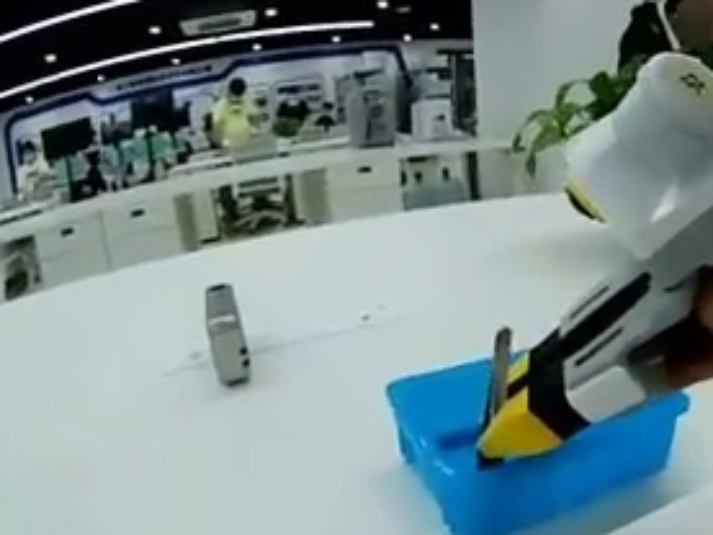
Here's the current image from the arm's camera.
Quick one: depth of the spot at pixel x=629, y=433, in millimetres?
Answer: The spot at pixel x=629, y=433 has a depth from the camera of 276 mm.
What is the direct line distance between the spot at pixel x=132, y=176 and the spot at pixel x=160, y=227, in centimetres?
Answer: Measured point to point, the spot at pixel x=132, y=176 and the spot at pixel x=160, y=227 are 266.2 cm apart.
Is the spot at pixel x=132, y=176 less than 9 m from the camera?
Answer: yes
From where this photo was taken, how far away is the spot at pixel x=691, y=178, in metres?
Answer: The range from the camera to the spot at pixel x=691, y=178 is 0.164 m.
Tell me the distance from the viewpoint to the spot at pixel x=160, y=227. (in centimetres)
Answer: In camera coordinates, the spot at pixel x=160, y=227 has a depth of 248.1 cm.
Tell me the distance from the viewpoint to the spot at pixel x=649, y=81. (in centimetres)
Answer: The spot at pixel x=649, y=81 lies at roughly 16.2 cm from the camera.
